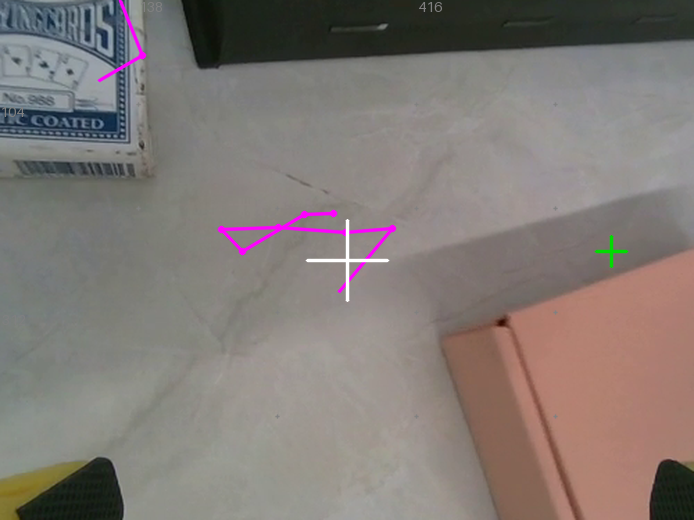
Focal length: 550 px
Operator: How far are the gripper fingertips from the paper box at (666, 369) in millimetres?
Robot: 145 mm
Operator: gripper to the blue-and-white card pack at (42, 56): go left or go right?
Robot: left
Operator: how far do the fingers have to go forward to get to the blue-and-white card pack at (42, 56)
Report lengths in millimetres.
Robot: 110 mm
